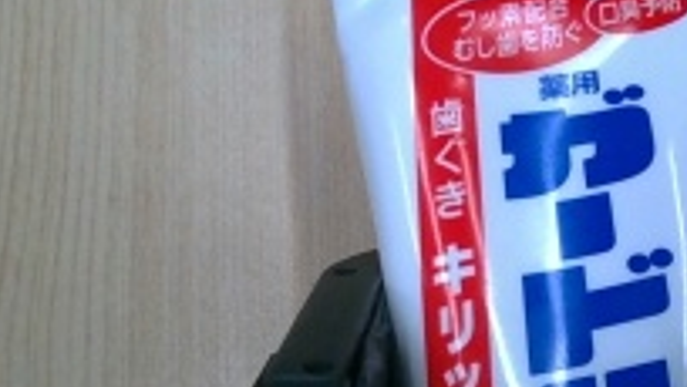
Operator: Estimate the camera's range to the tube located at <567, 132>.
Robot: 7.4 cm
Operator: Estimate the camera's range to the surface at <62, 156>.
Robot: 14.0 cm
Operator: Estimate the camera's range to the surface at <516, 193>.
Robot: 7.5 cm
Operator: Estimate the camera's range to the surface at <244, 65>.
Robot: 14.0 cm
